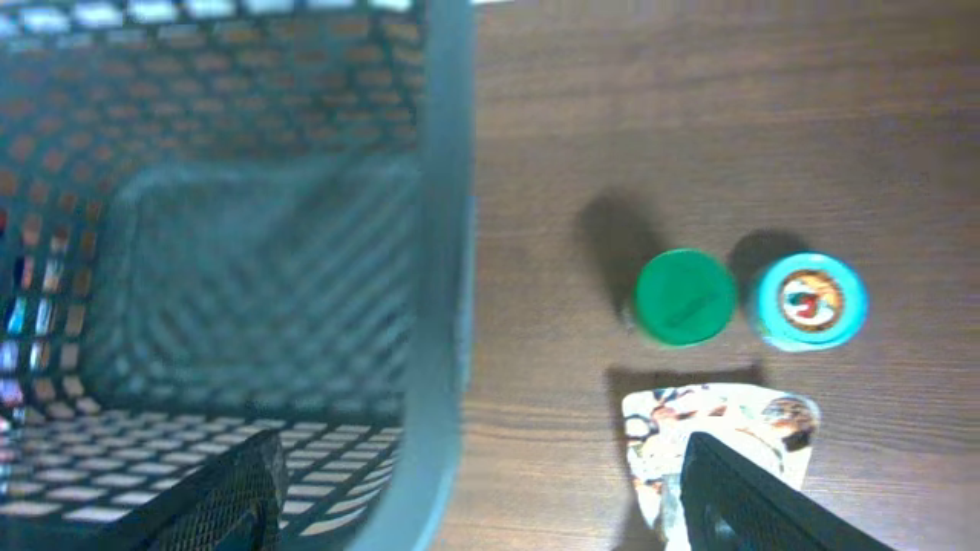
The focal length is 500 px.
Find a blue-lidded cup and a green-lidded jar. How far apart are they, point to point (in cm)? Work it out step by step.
Blue-lidded cup: at (812, 300), depth ≈ 37.1 cm
Green-lidded jar: at (685, 296), depth ≈ 33.6 cm
Gap in the image plane ≈ 11.1 cm
Depth gap = 37.1 − 33.6 = 3.5 cm
Straight-line distance = √(gap in the image plane² + depth gap²) = √(11.1² + 3.5²) = 11.6 cm
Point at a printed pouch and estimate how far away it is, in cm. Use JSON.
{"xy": [729, 410], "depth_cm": 38.5}
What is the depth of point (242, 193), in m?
0.466
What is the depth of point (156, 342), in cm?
45.4
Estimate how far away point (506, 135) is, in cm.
46.5
